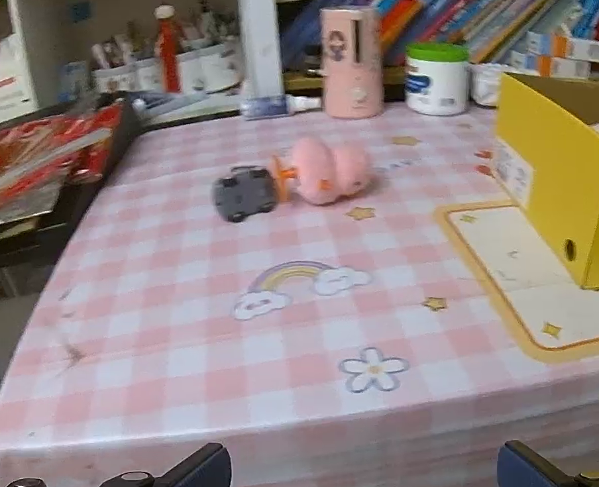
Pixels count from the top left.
Prompt: Work out how far the point at (409,454) is from the camera's viewpoint. Reply in plain English.
Response: I'd estimate 0.289 metres.

Prompt: Relative to the point at (163,470), how far back does the point at (34,16) sit? Reply in plain English.
Response: Something like 0.490 metres.

Prompt: I need the actual distance from the point at (409,454) to the point at (34,16), not the on-screen one. Reply in plain English.
Response: Looks like 0.945 metres.

Prompt: is the camera less than 0.4 metres away from the point at (74,484)
(Y/N)
Response: Y

Prompt: How far does the camera sit from the point at (185,357)? Reply in plain English.
Response: 0.327 metres from the camera.

Prompt: The point at (326,156) farther than the point at (337,350) by? Reply in plain English.
Response: About 0.152 metres further away.

Prompt: How far off is the point at (185,357) from the point at (74,484)? Reply in plain English.
Response: Approximately 0.120 metres.

Prompt: Work out how far the point at (326,156) is from the point at (337,350). Reply in plain English.
Response: Approximately 0.216 metres.

